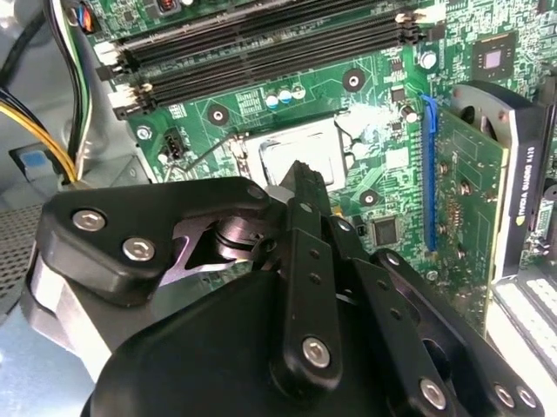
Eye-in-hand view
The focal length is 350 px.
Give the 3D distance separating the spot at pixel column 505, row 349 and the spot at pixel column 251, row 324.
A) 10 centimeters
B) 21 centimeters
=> B
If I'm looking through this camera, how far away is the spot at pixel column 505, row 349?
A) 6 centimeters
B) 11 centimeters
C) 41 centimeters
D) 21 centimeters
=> D
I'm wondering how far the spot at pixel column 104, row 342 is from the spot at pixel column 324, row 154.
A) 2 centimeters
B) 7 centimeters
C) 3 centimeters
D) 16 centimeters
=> D
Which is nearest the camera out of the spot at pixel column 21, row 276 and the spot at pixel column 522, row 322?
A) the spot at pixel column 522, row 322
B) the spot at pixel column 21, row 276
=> B
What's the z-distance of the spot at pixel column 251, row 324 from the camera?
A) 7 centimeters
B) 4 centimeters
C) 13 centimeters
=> A
